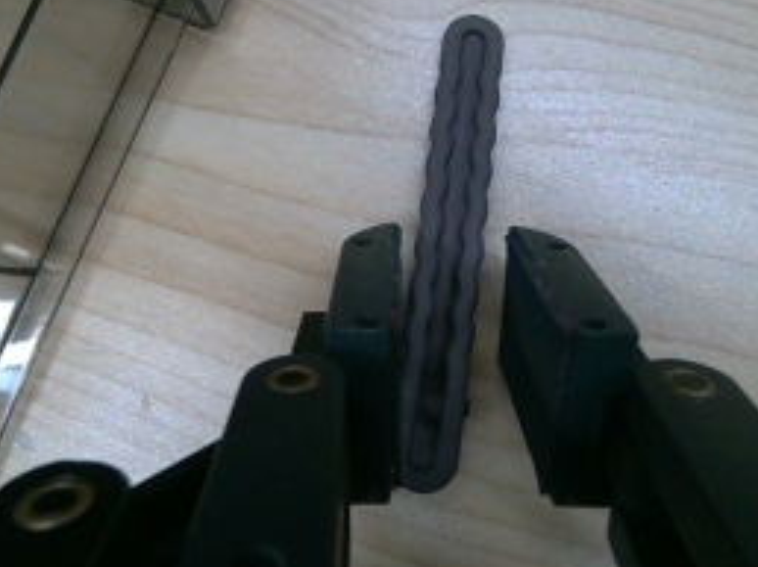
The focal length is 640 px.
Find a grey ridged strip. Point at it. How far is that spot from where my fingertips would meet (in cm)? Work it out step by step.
Where the fingertips would meet: at (451, 295), depth ≈ 11.2 cm
Grey ridged strip: at (442, 280), depth ≈ 9.1 cm
Forward = object depth - fingertip depth = 9.1 - 11.2 = -2.1 cm
Right of the fingertips ≈ -0.3 cm
Down from the fingertips ≈ -0.3 cm
Distance = √(forward² + right² + down²) = √((-2.1)² + (-0.3)² + (-0.3)²) = 2.1 cm
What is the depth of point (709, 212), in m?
0.112
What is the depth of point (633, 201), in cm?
11.3
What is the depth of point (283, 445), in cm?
6.0
